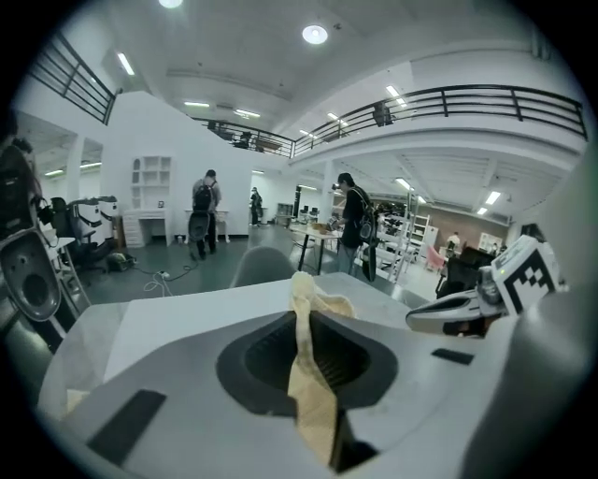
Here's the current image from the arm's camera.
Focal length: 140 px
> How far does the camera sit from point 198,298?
Point 198,298 lies at roughly 39.7 cm from the camera.
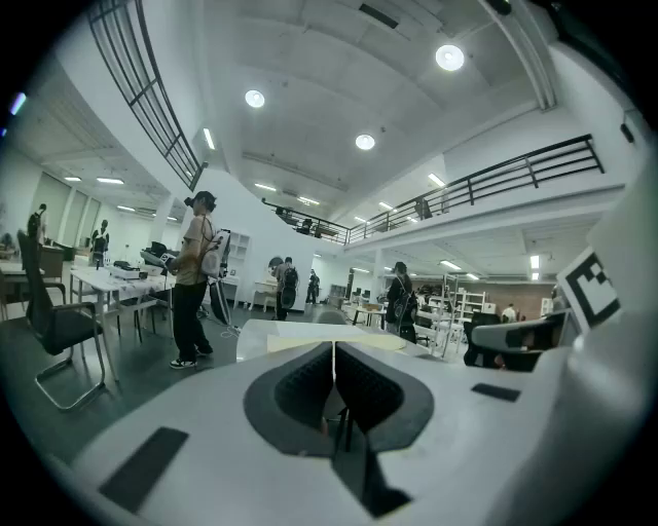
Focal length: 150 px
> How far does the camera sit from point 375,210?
Point 375,210 lies at roughly 805.7 cm from the camera.
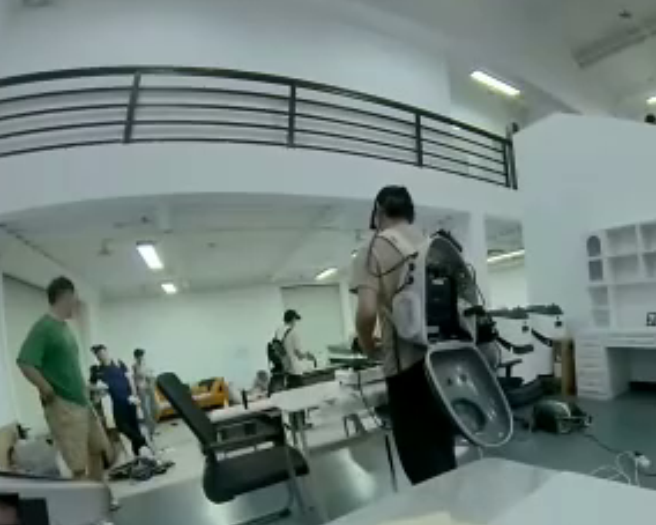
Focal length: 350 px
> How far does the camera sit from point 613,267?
Point 613,267 lies at roughly 302.5 cm from the camera.
